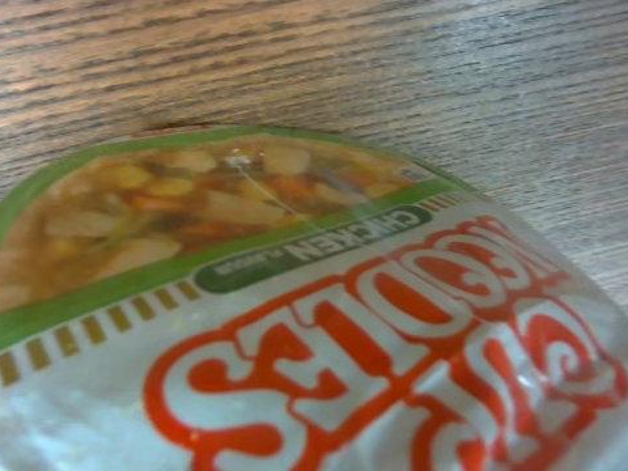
Comparing the surface at (x=349, y=37) with the surface at (x=438, y=161), the nearer to the camera is the surface at (x=349, y=37).
distance from the surface at (x=438, y=161) to the surface at (x=523, y=149) is roughly 27 millimetres
The estimated depth of the surface at (x=63, y=104) from the camera is 90 millimetres.
